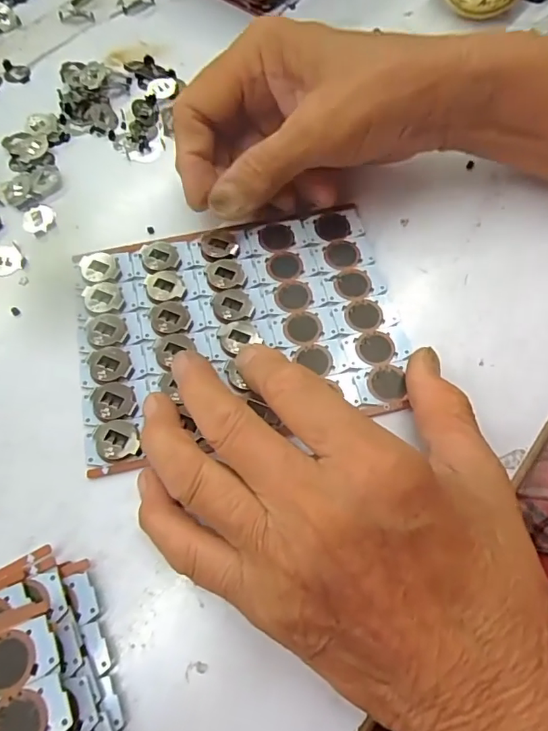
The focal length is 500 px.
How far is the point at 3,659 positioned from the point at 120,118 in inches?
11.06

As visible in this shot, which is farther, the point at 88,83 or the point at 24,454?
the point at 88,83

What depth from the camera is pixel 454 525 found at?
154 mm

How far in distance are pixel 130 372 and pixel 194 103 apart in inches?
5.04

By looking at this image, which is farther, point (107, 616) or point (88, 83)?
point (88, 83)

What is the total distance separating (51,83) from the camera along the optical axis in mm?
312

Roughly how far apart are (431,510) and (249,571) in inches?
2.43

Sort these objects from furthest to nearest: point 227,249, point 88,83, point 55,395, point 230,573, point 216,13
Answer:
point 216,13, point 88,83, point 227,249, point 55,395, point 230,573

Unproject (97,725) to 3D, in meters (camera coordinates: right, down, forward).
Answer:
(-0.058, 0.119, 0.167)

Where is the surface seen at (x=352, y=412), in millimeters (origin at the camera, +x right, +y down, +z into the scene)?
(26, 16, 169)

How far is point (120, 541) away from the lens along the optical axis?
0.20m

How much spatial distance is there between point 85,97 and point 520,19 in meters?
0.30

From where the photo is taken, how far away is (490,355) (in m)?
0.23

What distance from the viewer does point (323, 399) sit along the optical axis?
0.567 feet

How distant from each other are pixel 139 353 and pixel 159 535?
8.6 cm

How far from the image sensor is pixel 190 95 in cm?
23.2

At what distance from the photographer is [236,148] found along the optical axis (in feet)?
0.86

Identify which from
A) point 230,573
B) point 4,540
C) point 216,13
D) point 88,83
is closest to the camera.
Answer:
point 230,573

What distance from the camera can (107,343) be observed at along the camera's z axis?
232mm

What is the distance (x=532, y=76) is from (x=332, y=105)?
89 mm

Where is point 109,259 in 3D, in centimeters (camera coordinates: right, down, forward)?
(-8.3, -5.3, 25.3)

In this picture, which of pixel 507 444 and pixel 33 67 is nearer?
pixel 507 444

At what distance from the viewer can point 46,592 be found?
0.594 ft
